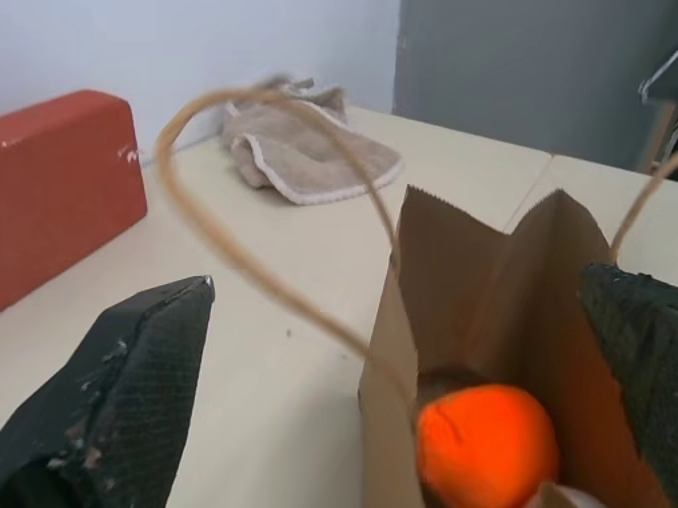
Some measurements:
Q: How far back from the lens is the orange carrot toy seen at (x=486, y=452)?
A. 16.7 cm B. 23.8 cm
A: B. 23.8 cm
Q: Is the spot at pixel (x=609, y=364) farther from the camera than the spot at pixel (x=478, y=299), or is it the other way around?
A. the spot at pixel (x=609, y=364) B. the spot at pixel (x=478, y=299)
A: B. the spot at pixel (x=478, y=299)
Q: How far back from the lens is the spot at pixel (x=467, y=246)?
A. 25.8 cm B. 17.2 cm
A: A. 25.8 cm
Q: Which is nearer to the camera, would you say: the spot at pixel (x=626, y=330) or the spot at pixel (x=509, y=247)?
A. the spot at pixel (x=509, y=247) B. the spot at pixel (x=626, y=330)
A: B. the spot at pixel (x=626, y=330)
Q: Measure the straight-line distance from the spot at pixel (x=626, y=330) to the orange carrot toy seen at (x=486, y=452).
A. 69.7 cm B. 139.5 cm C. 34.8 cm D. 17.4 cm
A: D. 17.4 cm
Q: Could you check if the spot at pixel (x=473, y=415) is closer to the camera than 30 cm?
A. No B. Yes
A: B. Yes
